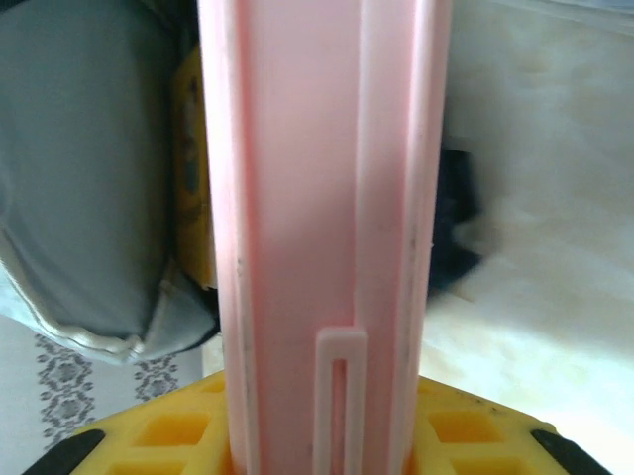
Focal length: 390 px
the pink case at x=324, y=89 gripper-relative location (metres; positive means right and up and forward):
[0.000, 0.068, -0.016]
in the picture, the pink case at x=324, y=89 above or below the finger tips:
above
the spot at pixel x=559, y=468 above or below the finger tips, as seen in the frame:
below
